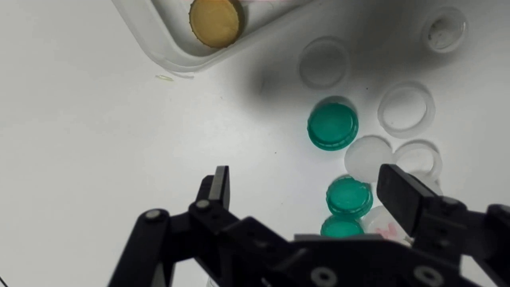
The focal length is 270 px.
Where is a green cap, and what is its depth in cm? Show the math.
Position in the image: (339, 227)
Opposite edges: (322, 225), (363, 230)
Apparent size = sqrt((363 - 322)**2 + (230 - 225)**2) = 41 px
Physical size ~ 3.7 cm
Depth = focal length * physical size / apparent size = 270 * 3.7 / 41 = 24.4 cm
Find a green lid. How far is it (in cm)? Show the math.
Position in the image: (333, 118)
Opposite edges: (307, 126), (357, 126)
Apparent size = 357 - 307 = 50 px
Physical size ~ 4.1 cm
Depth = focal length * physical size / apparent size = 270 * 4.1 / 50 = 22.1 cm
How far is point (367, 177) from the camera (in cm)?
24.2
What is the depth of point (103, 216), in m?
0.280
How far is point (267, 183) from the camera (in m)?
0.254
